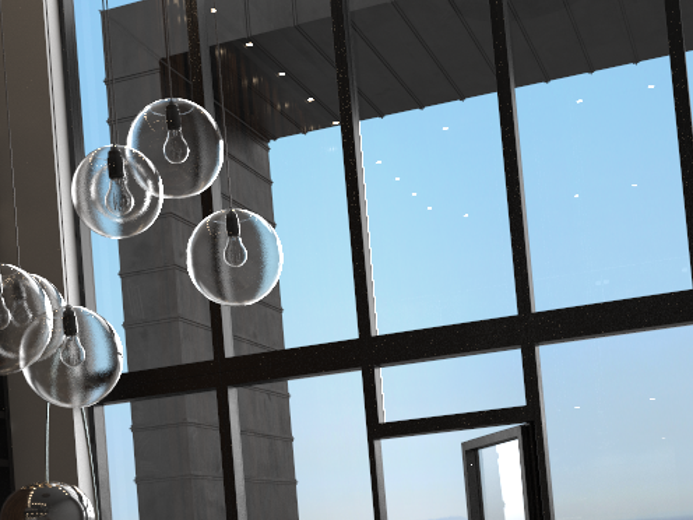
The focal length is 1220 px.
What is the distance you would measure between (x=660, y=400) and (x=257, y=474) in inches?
86.5

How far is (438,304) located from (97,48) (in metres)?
2.65

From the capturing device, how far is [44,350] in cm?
262

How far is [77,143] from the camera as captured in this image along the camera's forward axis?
24.4ft

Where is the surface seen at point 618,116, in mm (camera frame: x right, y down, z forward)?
(1369, -700, 6465)

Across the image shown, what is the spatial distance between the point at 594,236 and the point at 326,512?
2.01 meters

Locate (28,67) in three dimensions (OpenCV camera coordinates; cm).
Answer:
(-185, -109, 738)

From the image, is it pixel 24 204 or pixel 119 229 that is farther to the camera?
pixel 24 204

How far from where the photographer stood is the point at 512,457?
647 cm

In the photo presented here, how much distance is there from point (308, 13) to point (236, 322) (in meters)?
1.75

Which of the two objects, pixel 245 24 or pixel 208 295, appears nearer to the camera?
pixel 208 295

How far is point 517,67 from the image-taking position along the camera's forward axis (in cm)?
669

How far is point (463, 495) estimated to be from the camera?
23.9 metres

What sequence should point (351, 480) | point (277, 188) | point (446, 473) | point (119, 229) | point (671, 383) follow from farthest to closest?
point (446, 473), point (277, 188), point (351, 480), point (671, 383), point (119, 229)

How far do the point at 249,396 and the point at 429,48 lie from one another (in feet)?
6.90

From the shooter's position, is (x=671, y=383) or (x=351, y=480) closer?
(x=671, y=383)

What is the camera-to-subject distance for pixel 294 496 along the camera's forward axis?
6.62 meters

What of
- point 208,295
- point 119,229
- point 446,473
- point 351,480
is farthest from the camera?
point 446,473

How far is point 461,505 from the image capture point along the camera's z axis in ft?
78.2

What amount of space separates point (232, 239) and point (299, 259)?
392 cm

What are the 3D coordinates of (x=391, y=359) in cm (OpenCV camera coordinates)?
(24, 53, 649)

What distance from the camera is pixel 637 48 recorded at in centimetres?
650

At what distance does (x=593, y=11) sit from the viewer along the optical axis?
662cm
